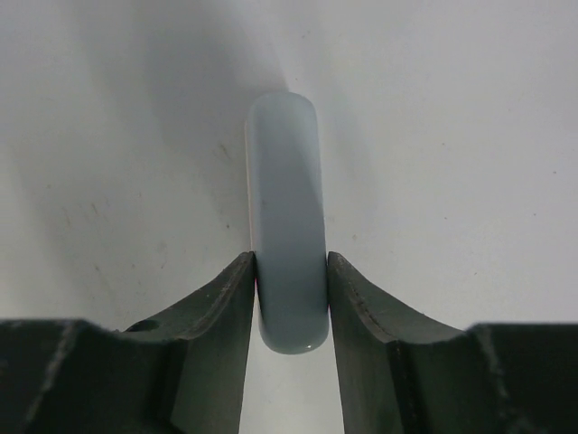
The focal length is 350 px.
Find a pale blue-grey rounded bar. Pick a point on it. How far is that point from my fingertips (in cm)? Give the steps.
Where the fingertips would meet: at (290, 259), depth ≈ 14.9 cm
Pale blue-grey rounded bar: at (284, 158), depth ≈ 14.2 cm
Ahead = object depth − fingertip depth = 14.2 − 14.9 = -0.7 cm
Right of the fingertips ≈ -0.2 cm
Down from the fingertips ≈ -4.1 cm
Total distance = √(ahead² + right² + down²) = √((-0.7)² + (-0.2)² + (-4.1)²) = 4.2 cm
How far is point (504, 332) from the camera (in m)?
0.034
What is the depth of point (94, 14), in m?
0.160
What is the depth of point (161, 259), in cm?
18.1
